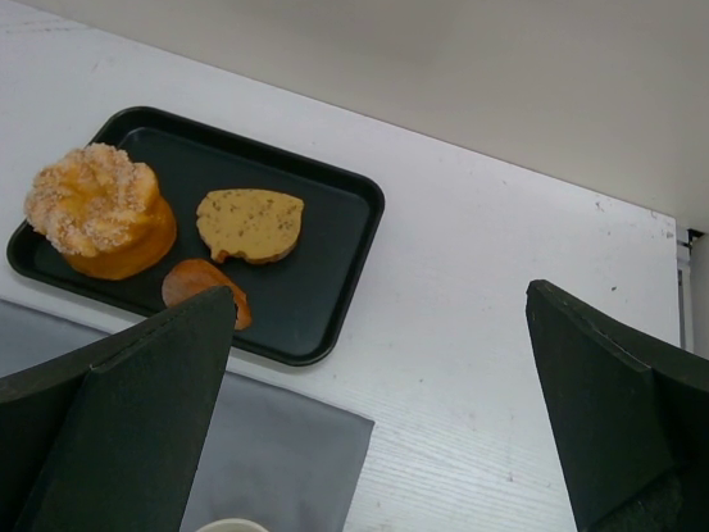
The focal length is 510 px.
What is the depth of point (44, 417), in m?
0.07
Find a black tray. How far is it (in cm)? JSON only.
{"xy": [299, 295], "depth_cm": 53.8}
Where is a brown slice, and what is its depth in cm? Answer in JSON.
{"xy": [191, 276], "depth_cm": 50.5}
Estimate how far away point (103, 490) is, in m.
0.09
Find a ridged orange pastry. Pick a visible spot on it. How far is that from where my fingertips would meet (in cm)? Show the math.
Where the fingertips would meet: pixel (379, 293), depth ≈ 14.9 cm
Ridged orange pastry: pixel (96, 204), depth ≈ 48.2 cm
Ahead = object depth − fingertip depth = 48.2 − 14.9 = 33.3 cm
Right of the fingertips ≈ -28.3 cm
Down from the fingertips ≈ -4.2 cm
Total distance = √(ahead² + right² + down²) = √(33.3² + (-28.3)² + (-4.2)²) = 43.9 cm
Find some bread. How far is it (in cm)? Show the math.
Pixel: (250, 224)
Edges: (198, 226), (300, 226)
Size in the image = 300 − 198 = 102 px
Physical size ≈ 10.7 cm
Distance = focal length × physical size / size in the image = 510 × 10.7 / 102 = 53.5 cm
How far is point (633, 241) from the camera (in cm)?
64.9
